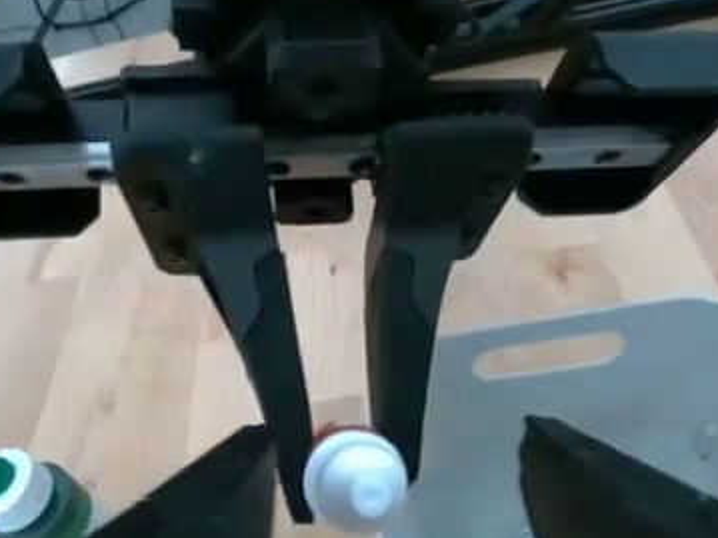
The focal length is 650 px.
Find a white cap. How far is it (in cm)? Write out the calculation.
Location: (357, 475)
Opposite edges: (305, 481), (407, 481)
Size in the image = 407 - 305 = 102 px
Actual size ≈ 1.8 cm
Distance from the camera = focal length × actual size / size in the image = 650 × 1.8 / 102 = 11.5 cm
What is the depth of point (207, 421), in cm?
34.0
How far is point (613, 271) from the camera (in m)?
0.344
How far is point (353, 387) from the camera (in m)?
0.334
